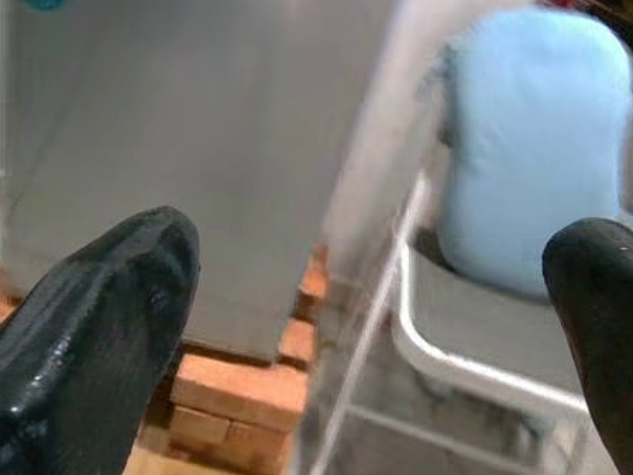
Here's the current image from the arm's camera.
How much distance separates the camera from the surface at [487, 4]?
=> about 100.9 centimeters
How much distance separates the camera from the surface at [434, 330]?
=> about 79.0 centimeters
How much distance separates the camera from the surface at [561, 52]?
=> about 83.9 centimeters
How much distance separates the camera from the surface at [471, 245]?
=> about 89.9 centimeters
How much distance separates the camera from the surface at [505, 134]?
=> about 85.7 centimeters
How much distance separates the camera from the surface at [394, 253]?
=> about 92.9 centimeters
